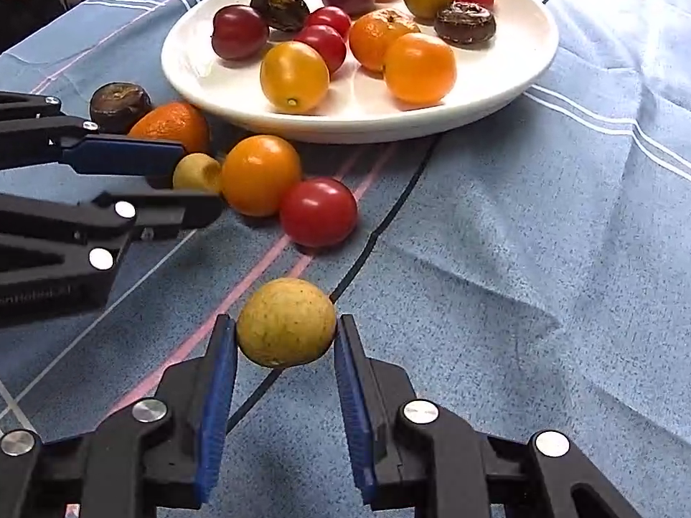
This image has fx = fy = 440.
Imagine sliding the white plate located at 484,69 to where the red tomato located at 317,209 is: how far left/right, up/down and forward/back does it go, by the camera's axes? Round it. Left: 4 inches, then down: 3 inches, then back: 3 inches
Relative to the photo, should the yellow-green fruit located at 285,325 be pushed down or up so it arrives at the white plate located at 484,69? Up
Is the yellow-green fruit located at 285,325 narrow enough to fit between fingers with a 0.5 inches opening? No
would the red tomato located at 317,209 travel farther from the camera or closer to it on its way to the yellow-green fruit located at 285,325? Closer
